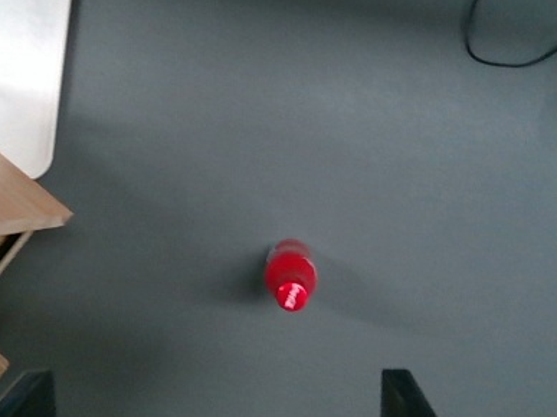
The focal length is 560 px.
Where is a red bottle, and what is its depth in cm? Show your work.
Pixel: (290, 268)
Edge pixels: (267, 282), (314, 268)
Apparent size = sqrt((314 - 267)**2 + (282 - 268)**2) = 49 px
Physical size ~ 5.0 cm
Depth = focal length * physical size / apparent size = 560 * 5.0 / 49 = 57.1 cm
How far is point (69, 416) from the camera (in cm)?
69.4
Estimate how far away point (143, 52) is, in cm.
66.5
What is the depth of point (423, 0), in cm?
64.7
